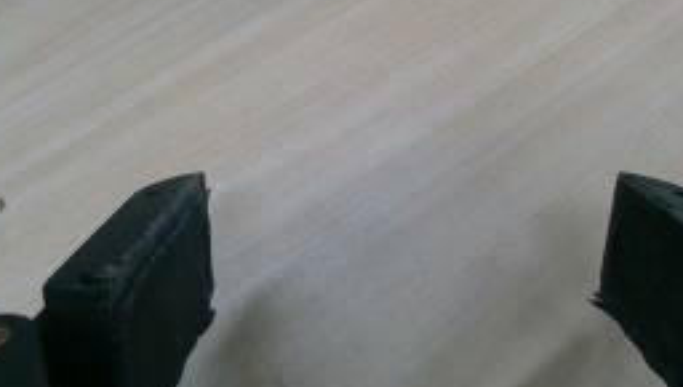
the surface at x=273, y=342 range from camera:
4 in
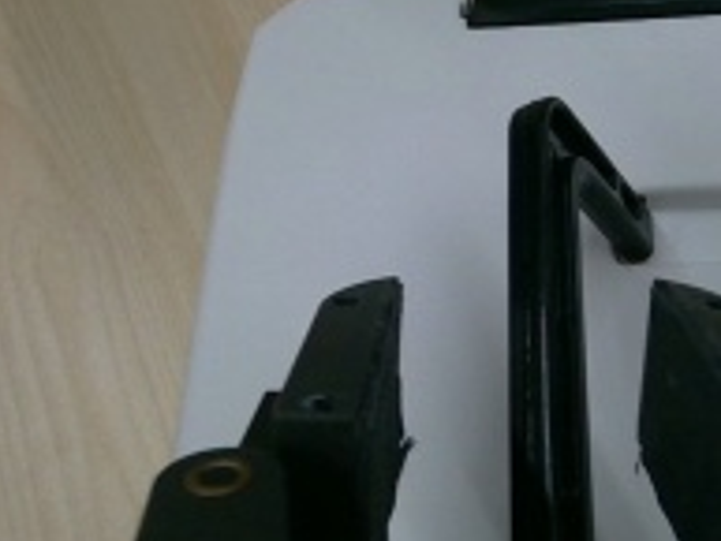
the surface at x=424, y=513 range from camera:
6 in
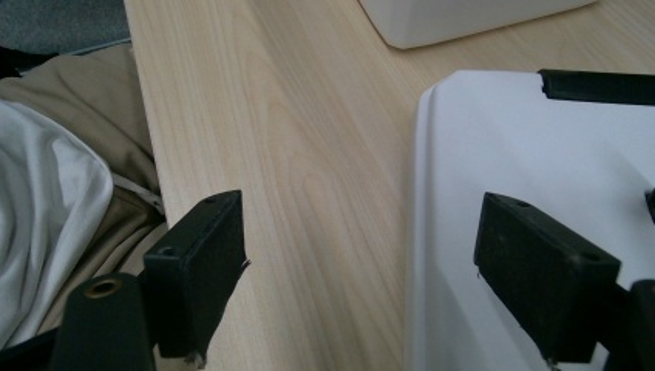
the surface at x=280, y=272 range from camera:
6 in
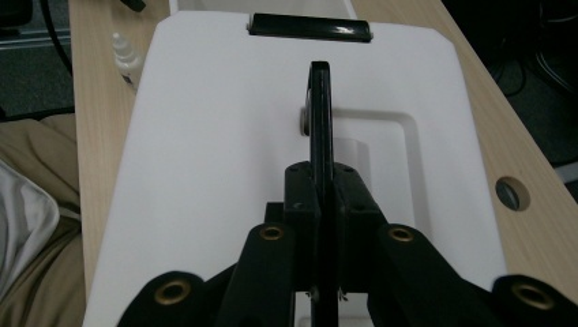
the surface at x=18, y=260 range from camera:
14 in
